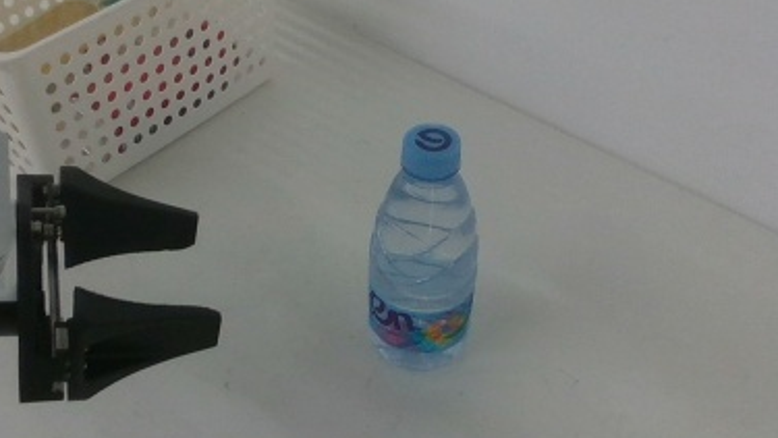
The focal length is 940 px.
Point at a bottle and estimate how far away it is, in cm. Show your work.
Pixel: (424, 239)
Edges: (372, 247), (476, 247)
Apparent size = 476 - 372 = 104 px
Real size ≈ 5.8 cm
Distance = focal length * real size / apparent size = 940 * 5.8 / 104 = 52.4 cm
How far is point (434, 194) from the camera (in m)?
0.501
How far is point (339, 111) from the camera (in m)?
0.777
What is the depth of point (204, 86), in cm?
73.9
